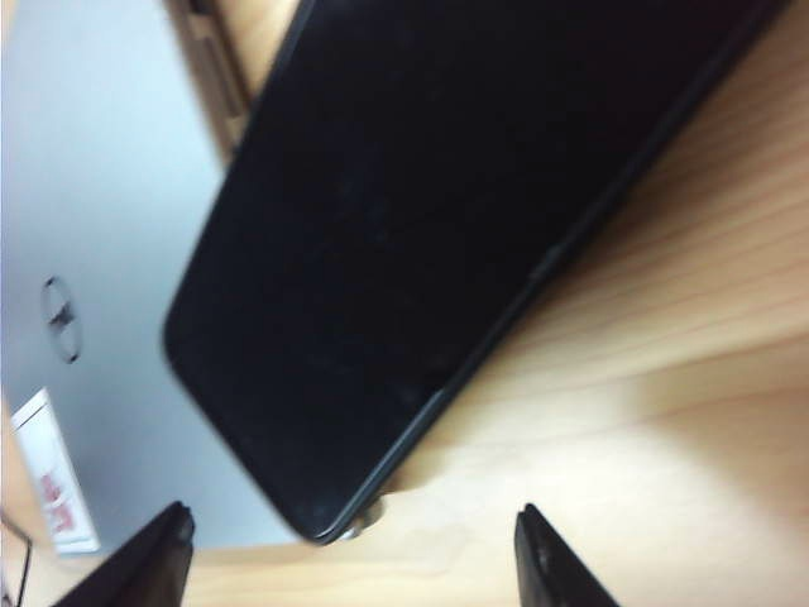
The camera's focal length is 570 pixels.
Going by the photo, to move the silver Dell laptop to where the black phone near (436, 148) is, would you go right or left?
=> right
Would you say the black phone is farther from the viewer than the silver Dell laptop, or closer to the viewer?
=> closer
